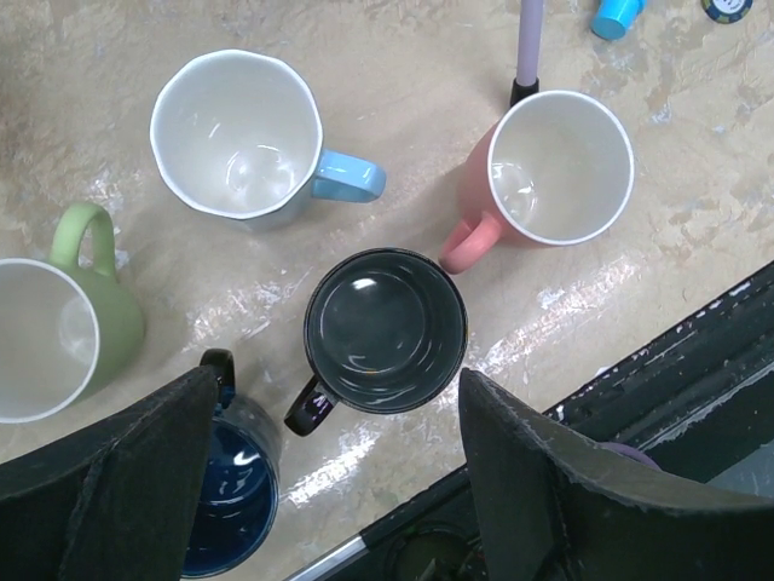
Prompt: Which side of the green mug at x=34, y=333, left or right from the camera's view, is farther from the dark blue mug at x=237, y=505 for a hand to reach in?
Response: left

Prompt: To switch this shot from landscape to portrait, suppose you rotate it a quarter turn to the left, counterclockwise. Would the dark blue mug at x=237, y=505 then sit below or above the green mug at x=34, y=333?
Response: above

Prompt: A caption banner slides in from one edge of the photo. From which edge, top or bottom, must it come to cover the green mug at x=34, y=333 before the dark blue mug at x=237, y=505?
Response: top

